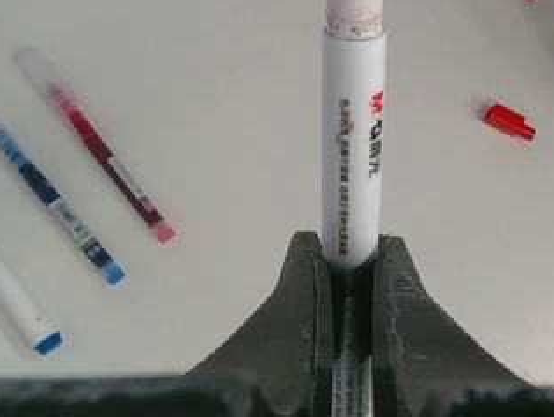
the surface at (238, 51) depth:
44 centimetres
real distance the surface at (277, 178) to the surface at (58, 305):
14 centimetres
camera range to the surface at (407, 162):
43 centimetres
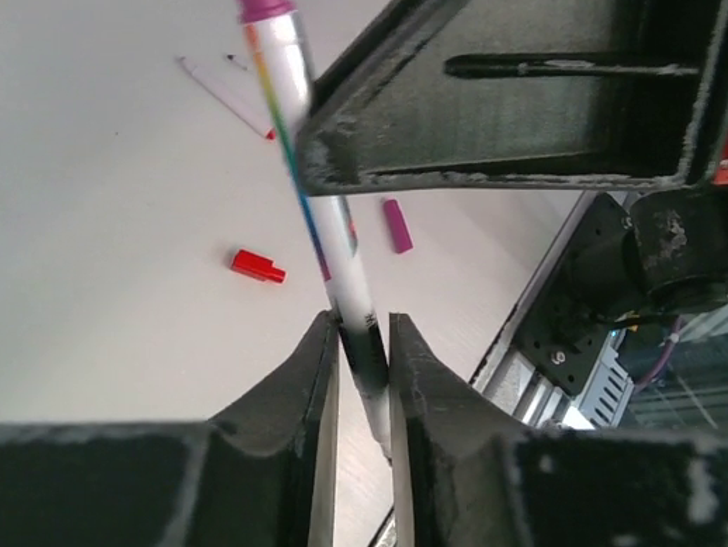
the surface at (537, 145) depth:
11 centimetres
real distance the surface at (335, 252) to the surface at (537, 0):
6 centimetres
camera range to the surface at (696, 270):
35 centimetres
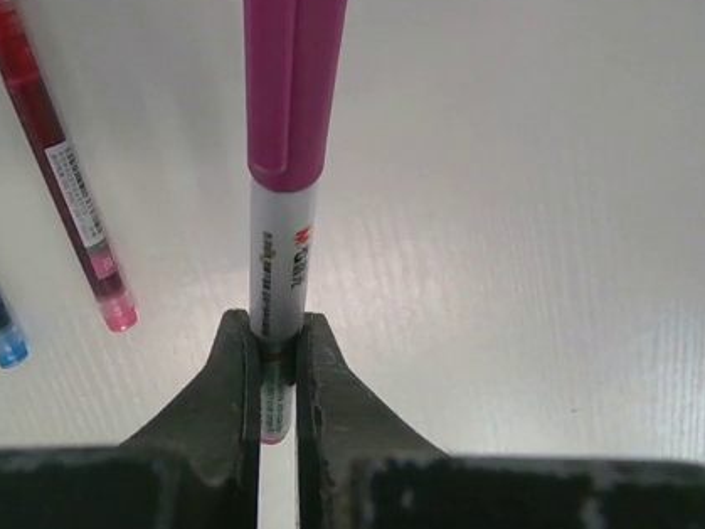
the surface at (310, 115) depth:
8 centimetres
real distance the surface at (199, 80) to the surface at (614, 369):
18 centimetres
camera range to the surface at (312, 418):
9 centimetres
